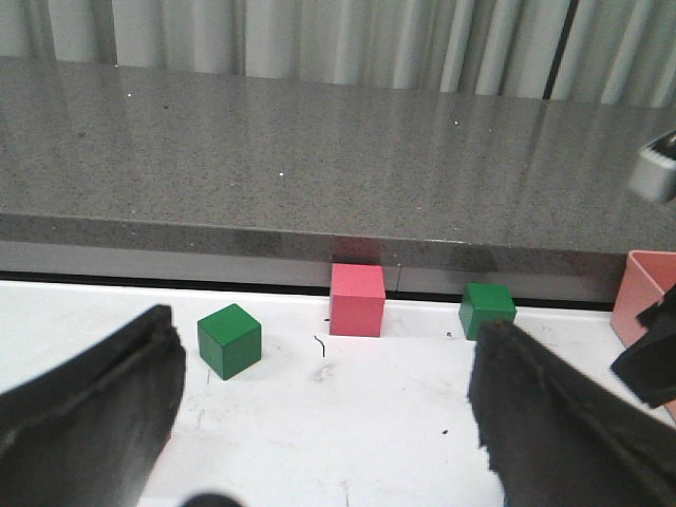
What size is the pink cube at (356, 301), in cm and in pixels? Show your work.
True size ≈ 8.2 cm
Edge pixels: (355, 335), (359, 265)
Size in the image = √((359 - 355)² + (335 - 265)²) = 70 px
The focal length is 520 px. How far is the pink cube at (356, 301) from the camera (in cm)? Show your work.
Depth = focal length × true size / size in the image = 520 × 8.2 / 70 = 60.9 cm
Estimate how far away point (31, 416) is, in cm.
7.1
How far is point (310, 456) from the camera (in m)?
0.466
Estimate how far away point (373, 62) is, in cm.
116.0
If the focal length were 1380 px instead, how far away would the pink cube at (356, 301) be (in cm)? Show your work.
Depth = focal length × true size / size in the image = 1380 × 8.2 / 70 = 161.7 cm
